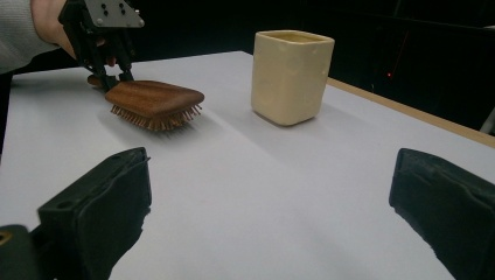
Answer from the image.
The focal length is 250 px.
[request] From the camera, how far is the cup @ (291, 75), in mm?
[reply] It's about 300 millimeters away.
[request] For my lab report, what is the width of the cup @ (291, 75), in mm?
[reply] About 97 millimeters, judging by the image.
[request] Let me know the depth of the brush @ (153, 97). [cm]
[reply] Approximately 29.5 centimeters.
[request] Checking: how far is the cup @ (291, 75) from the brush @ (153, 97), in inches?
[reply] Roughly 6.4 inches in a straight line.
